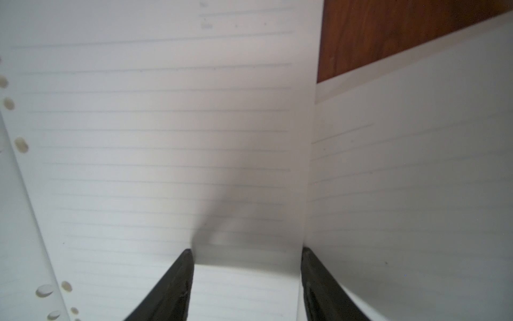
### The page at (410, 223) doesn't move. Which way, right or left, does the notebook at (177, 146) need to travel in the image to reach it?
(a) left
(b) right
b

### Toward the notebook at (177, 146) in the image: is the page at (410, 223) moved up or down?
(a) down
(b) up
b

